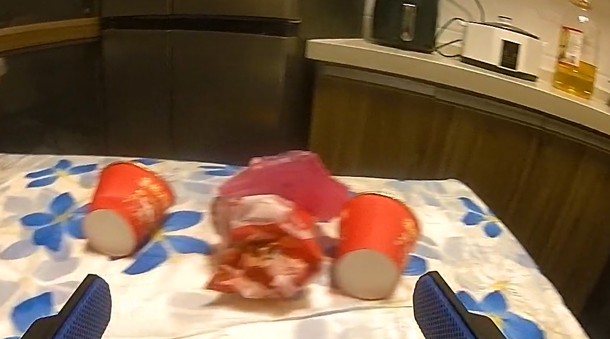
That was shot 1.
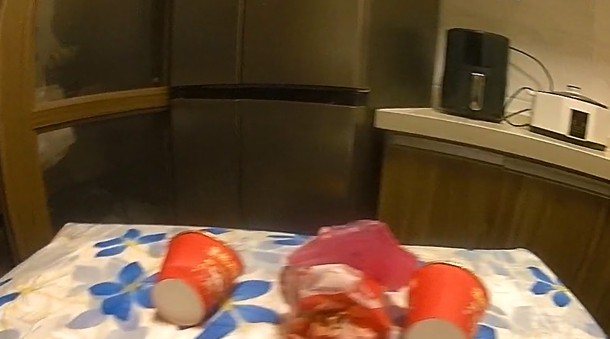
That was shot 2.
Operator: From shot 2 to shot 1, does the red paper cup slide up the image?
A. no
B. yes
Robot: B
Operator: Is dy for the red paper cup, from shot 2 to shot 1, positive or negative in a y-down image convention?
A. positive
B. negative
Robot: B
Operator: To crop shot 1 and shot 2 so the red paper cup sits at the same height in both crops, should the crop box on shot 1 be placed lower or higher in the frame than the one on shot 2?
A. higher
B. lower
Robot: A
